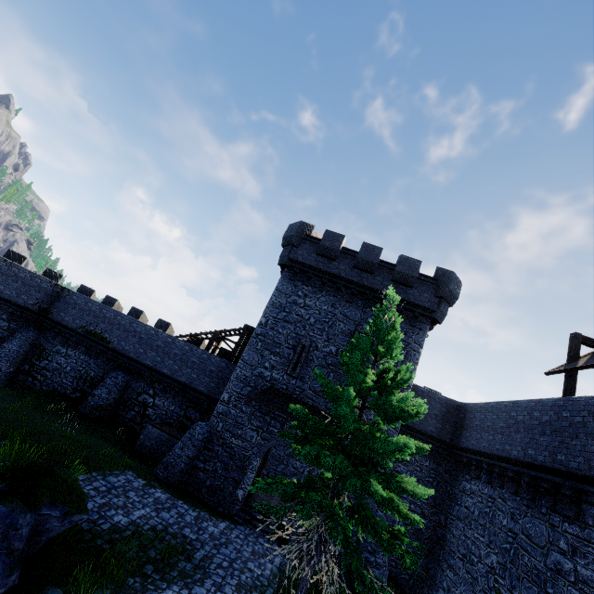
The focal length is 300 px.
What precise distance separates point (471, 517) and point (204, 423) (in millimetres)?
14383

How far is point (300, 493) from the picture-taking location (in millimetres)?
8156

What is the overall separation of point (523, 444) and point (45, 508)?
16045 mm

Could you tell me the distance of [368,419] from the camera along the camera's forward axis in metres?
16.3

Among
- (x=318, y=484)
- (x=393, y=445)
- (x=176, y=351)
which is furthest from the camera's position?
(x=176, y=351)

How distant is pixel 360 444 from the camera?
8.11 m

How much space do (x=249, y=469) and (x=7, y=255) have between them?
88.3ft

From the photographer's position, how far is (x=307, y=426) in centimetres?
909

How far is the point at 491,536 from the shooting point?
12641 millimetres

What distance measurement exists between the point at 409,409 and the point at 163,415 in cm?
1784

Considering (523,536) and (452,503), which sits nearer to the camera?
(523,536)

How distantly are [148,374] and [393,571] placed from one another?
19.3 meters

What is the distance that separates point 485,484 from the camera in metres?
14.3

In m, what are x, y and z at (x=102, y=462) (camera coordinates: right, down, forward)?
(-8.84, 7.53, 13.51)

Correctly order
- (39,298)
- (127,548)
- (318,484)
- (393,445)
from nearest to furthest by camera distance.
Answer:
(393,445) → (318,484) → (127,548) → (39,298)

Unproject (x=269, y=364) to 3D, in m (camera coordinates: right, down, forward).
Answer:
(-1.63, 4.01, 17.70)

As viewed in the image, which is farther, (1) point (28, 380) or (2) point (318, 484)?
(1) point (28, 380)

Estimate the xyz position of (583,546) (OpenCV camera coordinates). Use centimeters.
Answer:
(856, 745, 888)

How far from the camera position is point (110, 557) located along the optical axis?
8680mm

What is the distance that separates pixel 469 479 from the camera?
51.7 feet

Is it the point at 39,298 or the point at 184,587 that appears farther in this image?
the point at 39,298

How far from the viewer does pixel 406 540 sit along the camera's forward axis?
7715 millimetres

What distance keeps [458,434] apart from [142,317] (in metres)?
26.6
